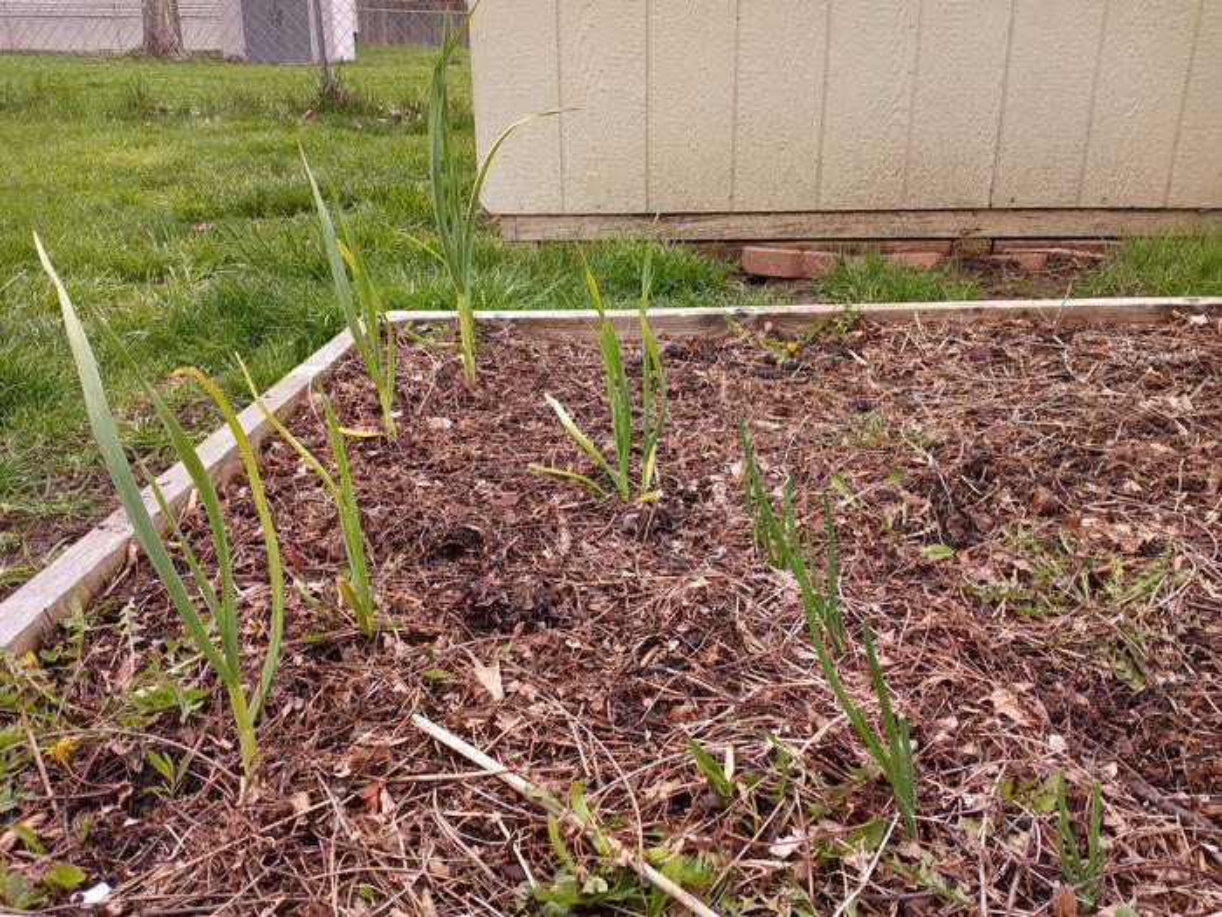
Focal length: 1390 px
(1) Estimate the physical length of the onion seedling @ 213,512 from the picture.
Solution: around 0.51 m
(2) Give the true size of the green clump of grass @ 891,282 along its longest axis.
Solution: It's about 0.30 m long.
